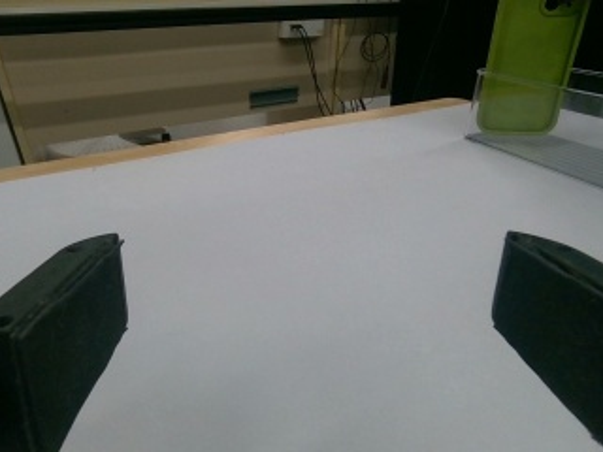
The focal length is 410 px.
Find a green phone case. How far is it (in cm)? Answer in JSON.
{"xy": [537, 23], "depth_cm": 39.9}
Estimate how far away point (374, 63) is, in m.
1.72
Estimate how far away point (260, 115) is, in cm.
160.8
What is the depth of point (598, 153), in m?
0.34
